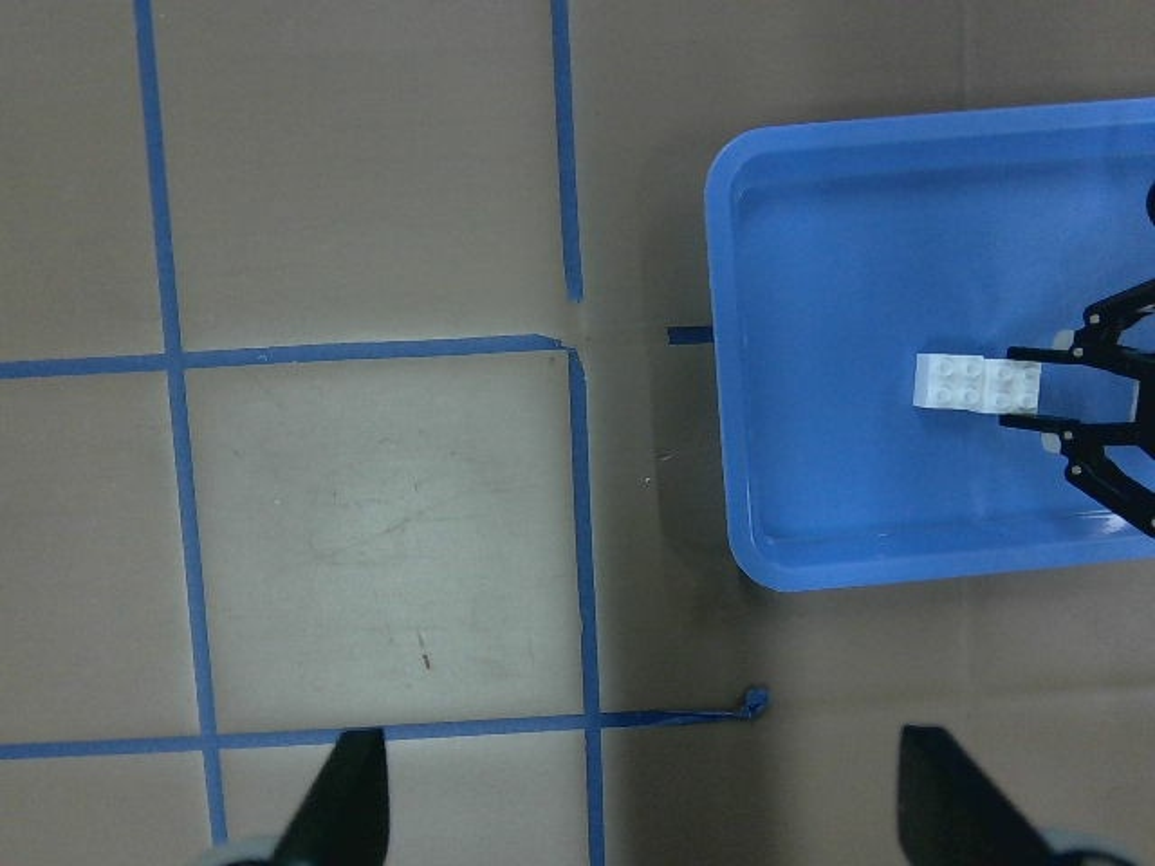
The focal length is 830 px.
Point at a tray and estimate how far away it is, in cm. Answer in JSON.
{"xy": [814, 273], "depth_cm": 50.5}
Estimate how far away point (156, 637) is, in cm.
51.7
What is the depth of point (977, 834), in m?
0.117
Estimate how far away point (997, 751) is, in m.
0.538
